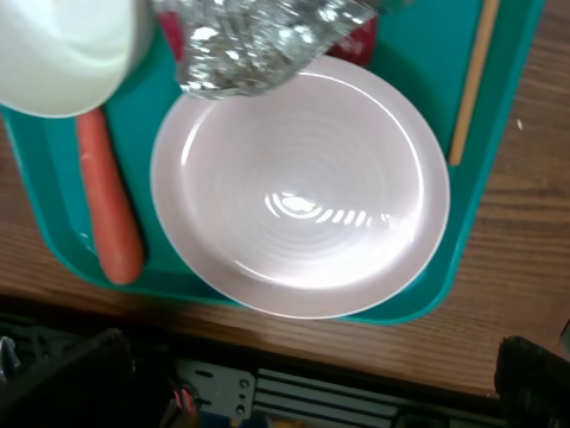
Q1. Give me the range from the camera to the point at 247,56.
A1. 18 cm

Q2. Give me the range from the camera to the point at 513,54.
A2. 19 cm

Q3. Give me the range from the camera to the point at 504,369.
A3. 9 cm

